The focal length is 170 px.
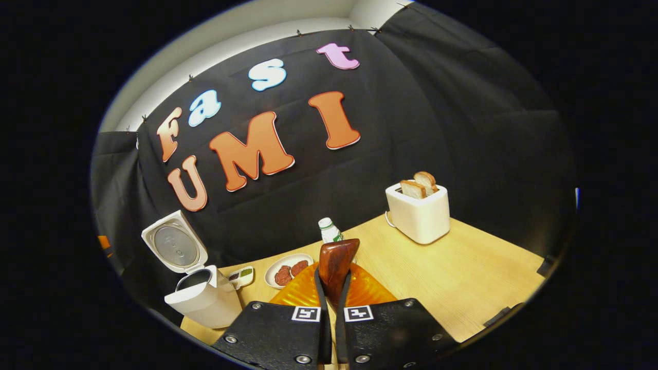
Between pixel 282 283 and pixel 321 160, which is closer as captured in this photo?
pixel 282 283

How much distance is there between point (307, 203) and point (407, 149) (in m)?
0.560

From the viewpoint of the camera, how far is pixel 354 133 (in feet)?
2.265

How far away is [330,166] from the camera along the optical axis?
2.327ft

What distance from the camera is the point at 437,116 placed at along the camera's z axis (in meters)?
0.645

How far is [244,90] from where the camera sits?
595 mm

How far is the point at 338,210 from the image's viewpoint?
0.751m

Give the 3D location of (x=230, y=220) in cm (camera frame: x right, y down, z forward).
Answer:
(-50.7, 18.5, 71.6)

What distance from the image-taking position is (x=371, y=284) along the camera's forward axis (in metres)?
0.092

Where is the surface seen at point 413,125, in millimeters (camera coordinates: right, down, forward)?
(420, -361, 696)

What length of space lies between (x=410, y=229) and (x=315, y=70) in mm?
872

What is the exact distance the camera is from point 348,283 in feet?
0.317

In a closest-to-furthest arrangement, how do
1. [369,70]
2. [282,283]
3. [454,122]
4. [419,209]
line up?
[419,209] < [282,283] < [454,122] < [369,70]

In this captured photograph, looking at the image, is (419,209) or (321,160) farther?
(321,160)

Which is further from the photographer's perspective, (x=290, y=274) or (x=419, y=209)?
(x=290, y=274)

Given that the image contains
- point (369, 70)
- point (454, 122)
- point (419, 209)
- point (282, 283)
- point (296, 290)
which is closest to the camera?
point (296, 290)

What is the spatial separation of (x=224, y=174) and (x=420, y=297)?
88.2cm

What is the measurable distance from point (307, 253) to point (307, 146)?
1.658 feet

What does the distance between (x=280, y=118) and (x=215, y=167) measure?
0.408m

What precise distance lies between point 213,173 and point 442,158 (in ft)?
3.904

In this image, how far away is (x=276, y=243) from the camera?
0.760 m

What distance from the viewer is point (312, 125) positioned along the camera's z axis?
667 mm

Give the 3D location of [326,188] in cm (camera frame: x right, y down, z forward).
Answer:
(-1.3, -0.1, 72.6)
